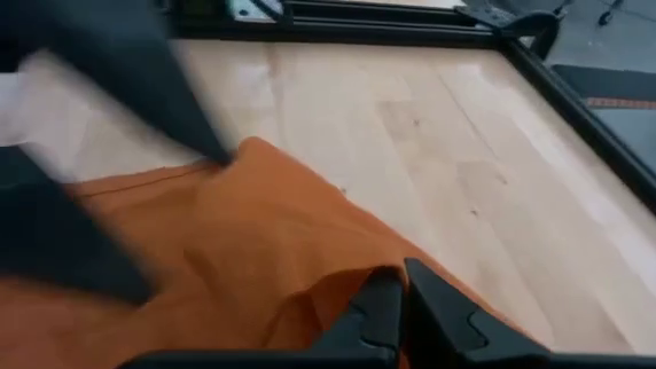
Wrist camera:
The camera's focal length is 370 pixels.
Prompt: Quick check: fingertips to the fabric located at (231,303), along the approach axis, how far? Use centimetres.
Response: 6.0cm in the pointing direction.

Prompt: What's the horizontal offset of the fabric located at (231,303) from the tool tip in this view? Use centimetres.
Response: 8.0cm to the left to line up with the fabric located at (231,303).

